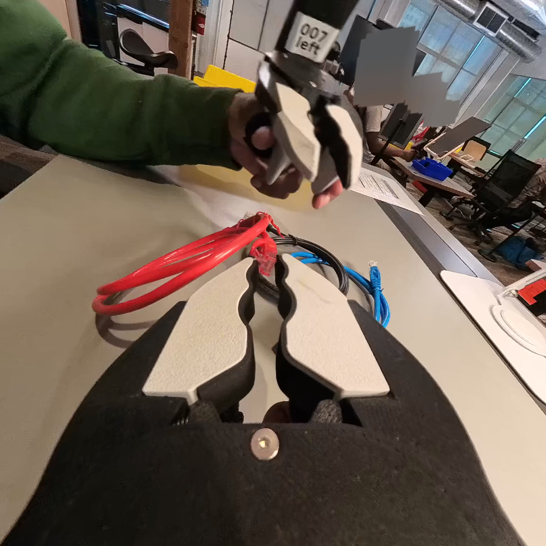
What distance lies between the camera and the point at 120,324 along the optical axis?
18.4cm

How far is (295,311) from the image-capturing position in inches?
3.51

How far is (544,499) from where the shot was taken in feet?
0.651

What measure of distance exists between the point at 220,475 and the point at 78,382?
15.6 centimetres

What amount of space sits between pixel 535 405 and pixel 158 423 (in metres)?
0.402

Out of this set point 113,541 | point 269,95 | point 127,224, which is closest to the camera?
point 113,541

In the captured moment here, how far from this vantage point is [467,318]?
0.353m

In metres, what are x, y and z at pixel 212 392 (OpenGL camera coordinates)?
(-0.016, -0.032, -0.065)

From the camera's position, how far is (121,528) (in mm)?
39

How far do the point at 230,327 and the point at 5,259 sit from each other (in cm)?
22.4

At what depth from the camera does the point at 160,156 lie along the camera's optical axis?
1.027 ft

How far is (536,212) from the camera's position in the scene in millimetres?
3157

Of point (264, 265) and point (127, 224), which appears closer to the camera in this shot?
point (264, 265)

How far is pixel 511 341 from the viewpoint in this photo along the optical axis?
34.1 cm

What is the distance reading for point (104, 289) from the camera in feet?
0.459

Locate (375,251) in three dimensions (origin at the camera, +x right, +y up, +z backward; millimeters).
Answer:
(170, 35, -406)

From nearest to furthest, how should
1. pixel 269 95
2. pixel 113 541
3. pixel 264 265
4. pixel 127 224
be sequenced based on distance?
pixel 113 541, pixel 264 265, pixel 269 95, pixel 127 224

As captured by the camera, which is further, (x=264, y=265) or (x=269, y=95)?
(x=269, y=95)

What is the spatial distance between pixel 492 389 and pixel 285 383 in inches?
12.48

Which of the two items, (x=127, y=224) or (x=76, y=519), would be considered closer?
(x=76, y=519)

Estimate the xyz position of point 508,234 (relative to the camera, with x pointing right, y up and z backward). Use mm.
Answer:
(4065, 669, -4289)

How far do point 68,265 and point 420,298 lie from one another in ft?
1.349

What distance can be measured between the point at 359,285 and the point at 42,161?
2.068 m
